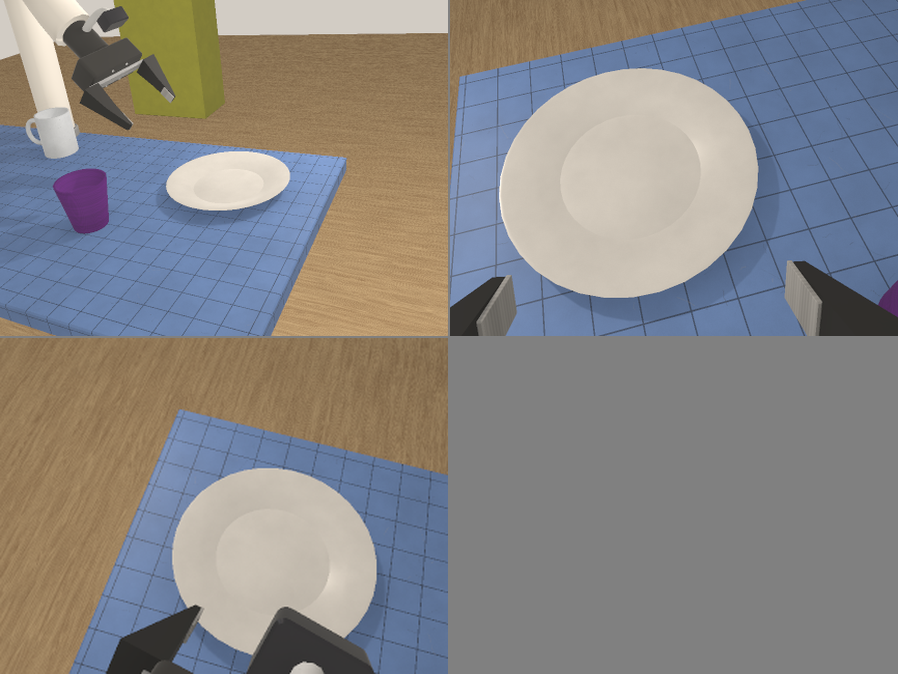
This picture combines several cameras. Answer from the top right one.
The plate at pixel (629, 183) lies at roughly 32.0 cm from the camera.
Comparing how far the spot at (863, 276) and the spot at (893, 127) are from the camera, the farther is the spot at (893, 127).
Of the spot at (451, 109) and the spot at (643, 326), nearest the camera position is the spot at (643, 326).
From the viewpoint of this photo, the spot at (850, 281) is 27.6 cm away.
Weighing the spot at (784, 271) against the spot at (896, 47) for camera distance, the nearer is the spot at (784, 271).
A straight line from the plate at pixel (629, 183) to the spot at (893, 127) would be 24.8 cm long.
